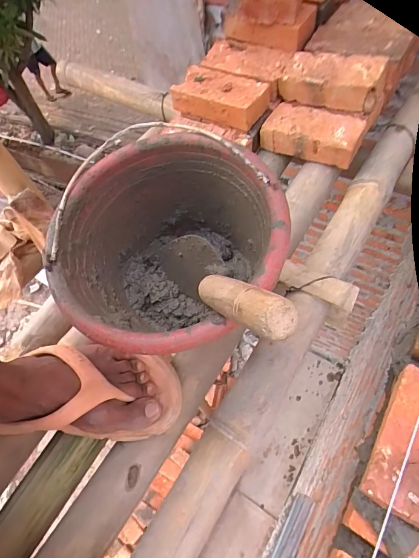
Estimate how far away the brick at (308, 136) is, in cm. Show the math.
Opposite edges: (264, 122), (360, 145)
Real span ~ 16.4 cm
Span in pixels = sqrt((360 - 264)**2 + (145 - 122)**2) = 99 px
Focal length ~ 350 px
Depth = focal length * real span / span in pixels = 350 * 16.4 / 99 = 58.0 cm
